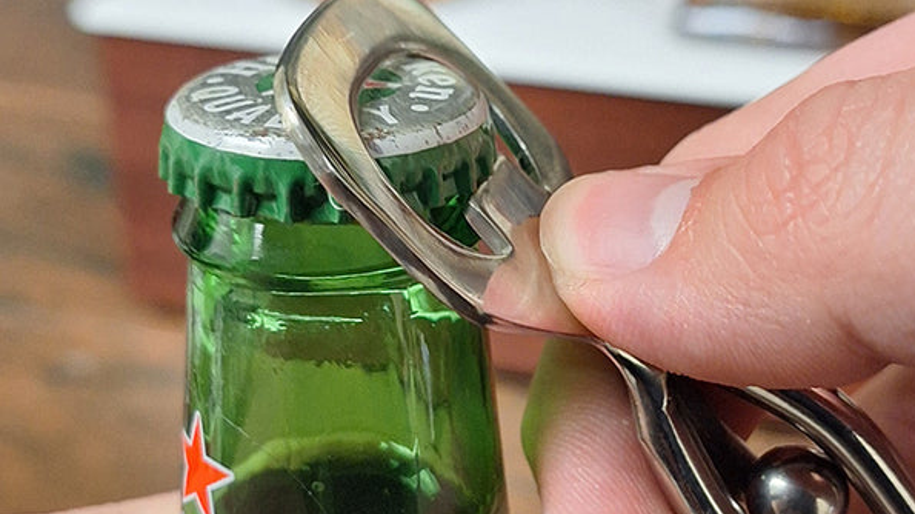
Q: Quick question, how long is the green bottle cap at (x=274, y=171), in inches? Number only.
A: 1.2
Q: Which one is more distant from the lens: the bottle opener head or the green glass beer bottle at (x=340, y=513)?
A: green glass beer bottle
